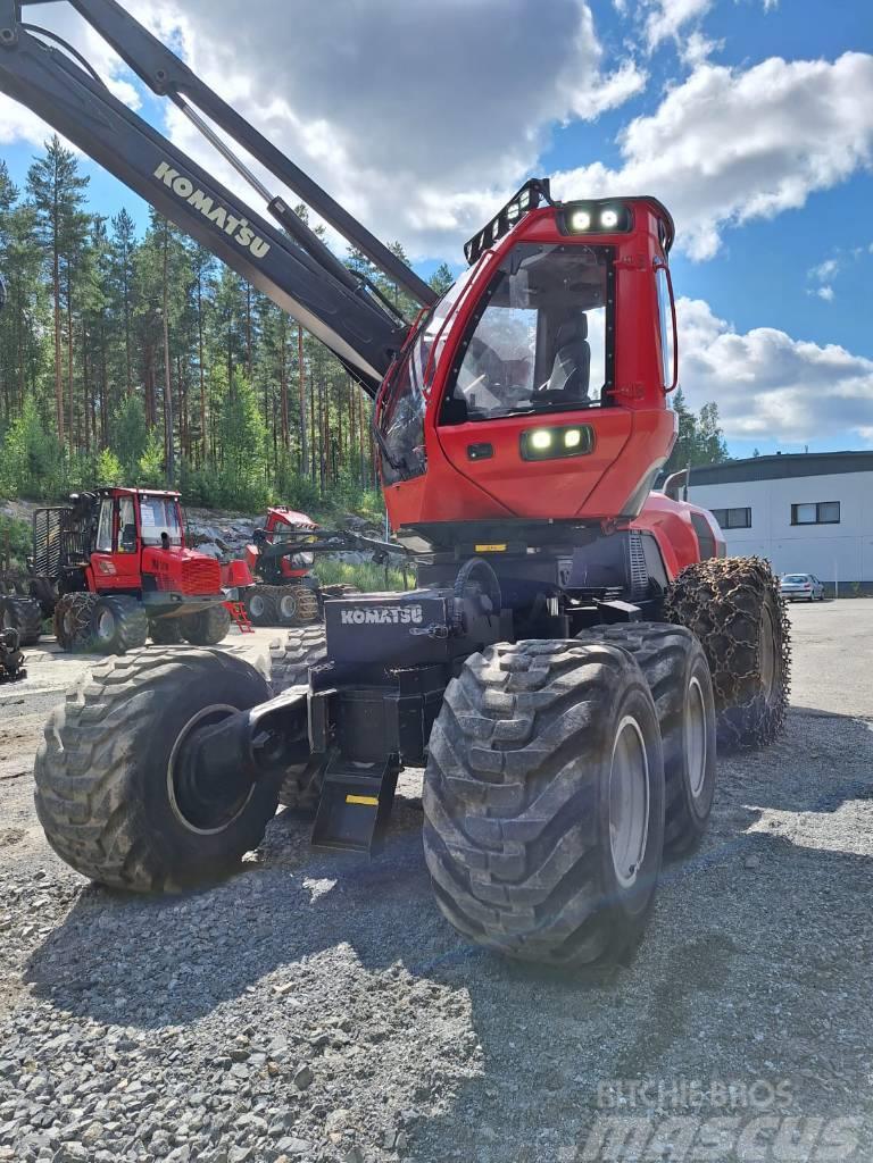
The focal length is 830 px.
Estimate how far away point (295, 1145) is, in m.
2.277
